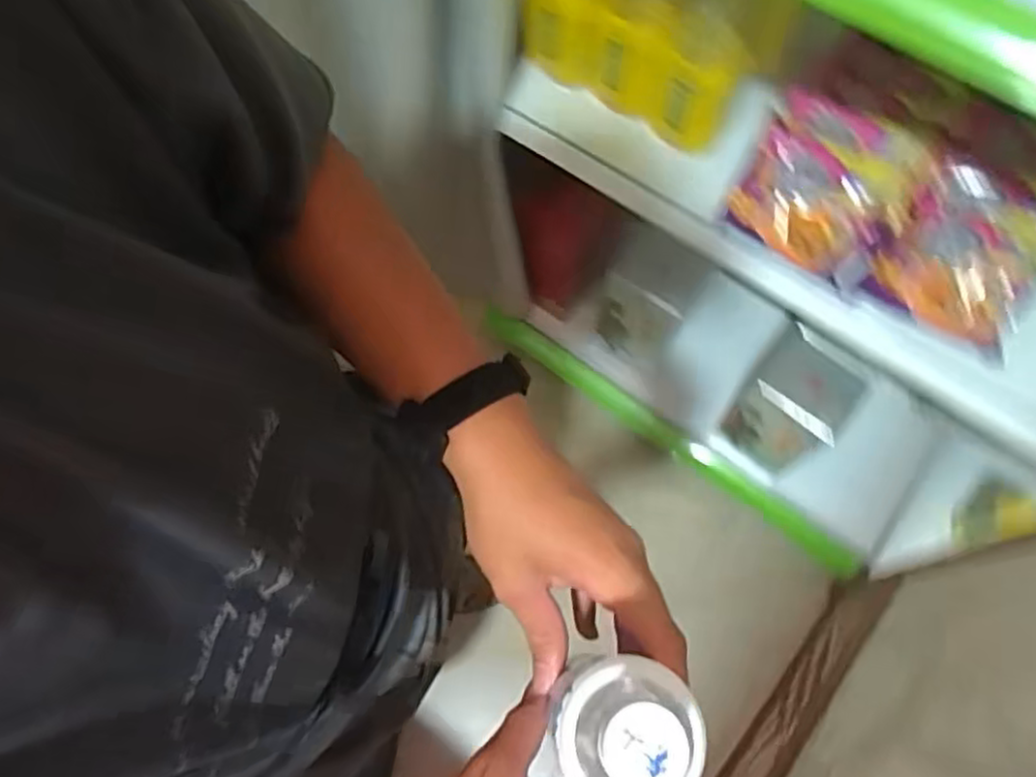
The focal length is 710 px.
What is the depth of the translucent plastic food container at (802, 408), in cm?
120.7
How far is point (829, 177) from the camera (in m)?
0.772
